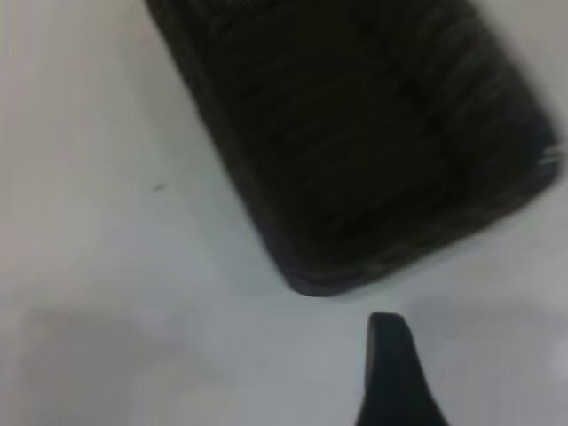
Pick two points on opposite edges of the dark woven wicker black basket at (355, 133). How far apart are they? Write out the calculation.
True size ≈ 19.4 cm
Opposite edges: (222, 159), (489, 29)
Size in pixels = √((489 − 222)² + (159 − 29)²) = 297 px
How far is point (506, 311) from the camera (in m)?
0.399
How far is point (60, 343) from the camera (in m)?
0.461
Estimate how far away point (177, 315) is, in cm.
44.6
